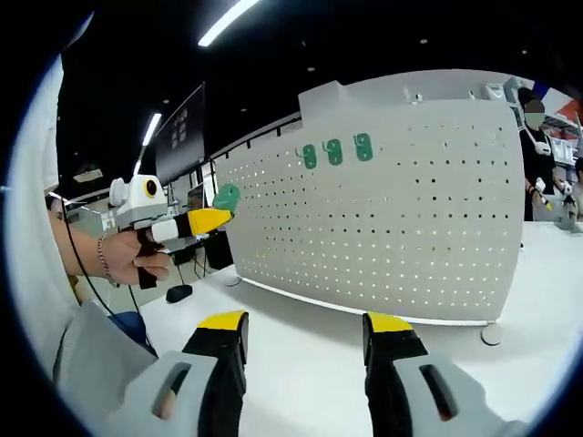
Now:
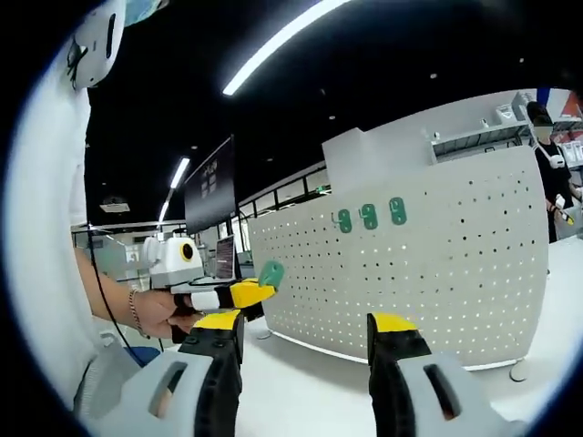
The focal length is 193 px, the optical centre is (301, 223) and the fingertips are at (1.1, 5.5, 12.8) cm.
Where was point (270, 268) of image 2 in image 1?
[226, 191]
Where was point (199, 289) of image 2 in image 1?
[160, 220]
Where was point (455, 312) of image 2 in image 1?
[422, 258]
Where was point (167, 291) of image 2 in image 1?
[131, 229]
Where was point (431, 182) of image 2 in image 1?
[400, 120]
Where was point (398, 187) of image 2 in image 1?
[365, 122]
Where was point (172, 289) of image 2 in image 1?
[135, 225]
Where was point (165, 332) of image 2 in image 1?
[132, 276]
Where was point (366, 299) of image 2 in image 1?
[331, 237]
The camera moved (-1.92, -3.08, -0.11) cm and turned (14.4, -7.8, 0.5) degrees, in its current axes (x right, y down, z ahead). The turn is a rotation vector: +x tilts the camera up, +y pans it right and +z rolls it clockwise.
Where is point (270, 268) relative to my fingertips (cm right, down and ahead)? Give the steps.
In image 1: (226, 191)
Lens distortion: too large to triangulate
Estimated depth ≈ 21.3 cm
Right of the camera ≈ -3.6 cm
Down from the camera ≈ 5.1 cm
From the fingertips = (right, down, depth) − fingertips = (-3.6, 5.1, 21.3) − (1.1, 5.5, 12.8) = (-4.7, -0.4, 8.5) cm
Between the fingers? no
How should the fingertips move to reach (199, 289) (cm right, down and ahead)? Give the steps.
In image 1: (160, 220)
Lens distortion: too large to triangulate
Estimated depth ≈ 18.9 cm
Right of the camera ≈ -11.6 cm
Down from the camera ≈ 7.6 cm
From the fingertips = (right, down, depth) − fingertips = (-11.6, 7.6, 18.9) − (1.1, 5.5, 12.8) = (-12.7, 2.1, 6.1) cm
Between the fingers? no
